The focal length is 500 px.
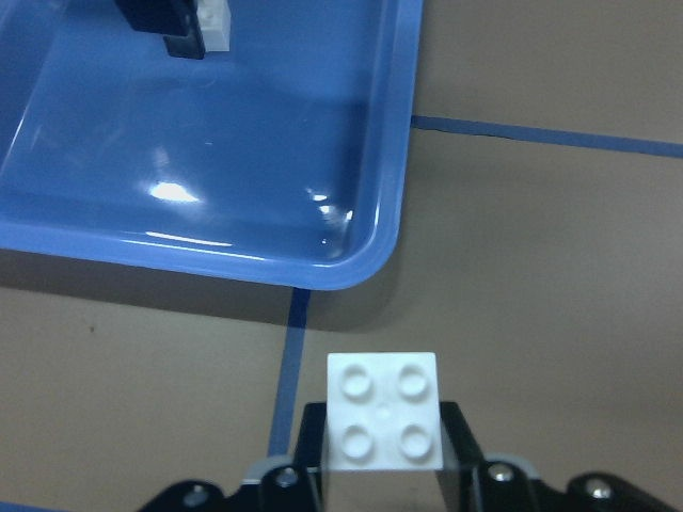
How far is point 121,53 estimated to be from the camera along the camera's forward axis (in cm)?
33.0

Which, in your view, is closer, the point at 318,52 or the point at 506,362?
the point at 506,362

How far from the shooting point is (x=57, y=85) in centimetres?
32.2

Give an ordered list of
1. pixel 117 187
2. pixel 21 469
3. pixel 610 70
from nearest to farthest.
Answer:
pixel 21 469 → pixel 117 187 → pixel 610 70

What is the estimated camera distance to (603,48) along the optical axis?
1.079ft

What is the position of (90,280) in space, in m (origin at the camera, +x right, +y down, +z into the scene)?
(-0.142, 0.013, 0.278)

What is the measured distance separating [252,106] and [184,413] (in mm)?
187

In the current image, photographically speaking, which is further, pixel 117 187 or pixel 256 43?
pixel 256 43

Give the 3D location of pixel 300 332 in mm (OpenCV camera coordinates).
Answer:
(-23, 41, 267)

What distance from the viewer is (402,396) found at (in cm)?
14.0

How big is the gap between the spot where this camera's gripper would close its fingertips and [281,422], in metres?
0.105

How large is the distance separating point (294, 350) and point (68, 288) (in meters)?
0.131

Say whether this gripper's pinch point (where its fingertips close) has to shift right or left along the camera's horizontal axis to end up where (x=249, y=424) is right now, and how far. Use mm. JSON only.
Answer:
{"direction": "left", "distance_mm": 60}

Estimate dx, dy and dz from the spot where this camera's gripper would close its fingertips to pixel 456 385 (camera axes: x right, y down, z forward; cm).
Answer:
(4.6, 0.9, 9.7)

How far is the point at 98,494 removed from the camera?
241mm

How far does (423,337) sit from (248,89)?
191mm

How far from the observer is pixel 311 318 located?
0.270 m

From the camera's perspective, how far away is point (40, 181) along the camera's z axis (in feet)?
0.978

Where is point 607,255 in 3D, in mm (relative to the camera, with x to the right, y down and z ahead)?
(149, 0, 280)

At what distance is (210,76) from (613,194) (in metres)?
0.260

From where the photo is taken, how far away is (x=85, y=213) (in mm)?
291

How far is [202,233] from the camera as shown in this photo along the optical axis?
286 millimetres

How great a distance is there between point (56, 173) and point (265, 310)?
0.157 metres

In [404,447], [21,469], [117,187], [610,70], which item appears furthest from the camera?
[610,70]

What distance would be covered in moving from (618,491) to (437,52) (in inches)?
11.51

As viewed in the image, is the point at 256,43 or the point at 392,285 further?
the point at 256,43

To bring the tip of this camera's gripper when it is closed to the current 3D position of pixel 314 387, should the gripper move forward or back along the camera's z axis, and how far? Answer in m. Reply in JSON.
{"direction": "forward", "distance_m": 0.097}
